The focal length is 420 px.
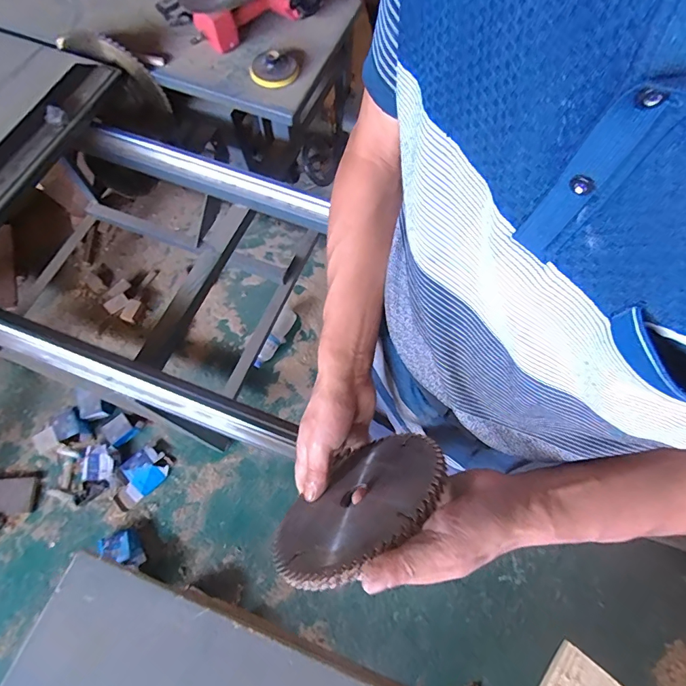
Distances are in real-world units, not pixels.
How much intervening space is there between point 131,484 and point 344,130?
1217 mm

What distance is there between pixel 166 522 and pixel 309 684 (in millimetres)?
936

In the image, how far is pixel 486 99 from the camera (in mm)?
227

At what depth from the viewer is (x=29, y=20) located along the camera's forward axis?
91.3 centimetres

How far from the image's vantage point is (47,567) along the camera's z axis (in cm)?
119.2

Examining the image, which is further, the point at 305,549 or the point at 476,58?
the point at 305,549

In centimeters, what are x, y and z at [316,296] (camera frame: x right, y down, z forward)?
(-9.6, -16.7, 152.5)

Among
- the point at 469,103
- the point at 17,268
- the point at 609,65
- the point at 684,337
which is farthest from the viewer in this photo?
the point at 17,268

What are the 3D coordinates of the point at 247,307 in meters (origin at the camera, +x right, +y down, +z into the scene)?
(-0.339, -0.127, 1.509)

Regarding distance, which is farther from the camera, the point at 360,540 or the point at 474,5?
the point at 360,540

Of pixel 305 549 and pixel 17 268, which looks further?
pixel 17 268

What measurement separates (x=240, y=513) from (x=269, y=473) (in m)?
0.138

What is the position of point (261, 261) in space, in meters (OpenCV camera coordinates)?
(-0.305, -0.303, 1.583)

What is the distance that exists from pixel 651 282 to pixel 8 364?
1.669 m

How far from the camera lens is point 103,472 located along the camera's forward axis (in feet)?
4.129

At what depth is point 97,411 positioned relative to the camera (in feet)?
4.332

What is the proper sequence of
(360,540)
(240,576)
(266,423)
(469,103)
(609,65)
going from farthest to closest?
(240,576), (266,423), (360,540), (469,103), (609,65)

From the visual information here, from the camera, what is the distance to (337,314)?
1.405 feet

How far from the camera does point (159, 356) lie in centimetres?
76.5

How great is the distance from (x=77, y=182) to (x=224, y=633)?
1541 millimetres

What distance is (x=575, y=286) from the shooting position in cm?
23.2

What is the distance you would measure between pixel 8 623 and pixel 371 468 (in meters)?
1.331

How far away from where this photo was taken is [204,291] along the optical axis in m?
0.816
